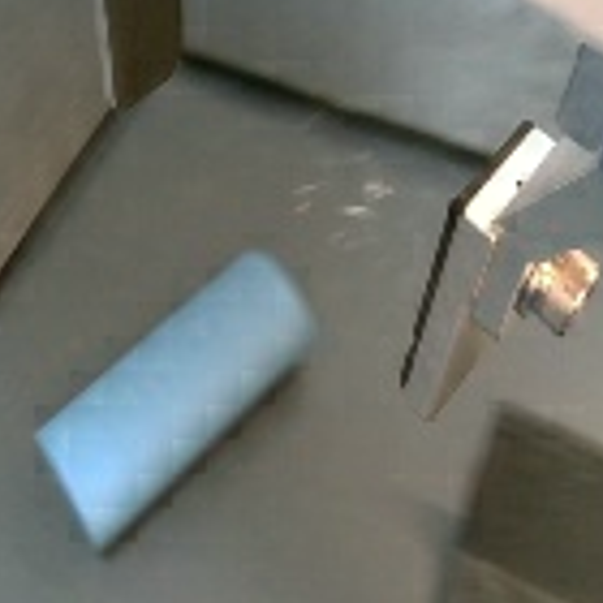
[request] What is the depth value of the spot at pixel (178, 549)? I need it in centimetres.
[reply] 23.4 centimetres
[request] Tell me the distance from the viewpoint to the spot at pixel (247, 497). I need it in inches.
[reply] 9.7 inches
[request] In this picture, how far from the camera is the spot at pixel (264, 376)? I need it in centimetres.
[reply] 25.1 centimetres
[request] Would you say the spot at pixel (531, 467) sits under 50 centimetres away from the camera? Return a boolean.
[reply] True
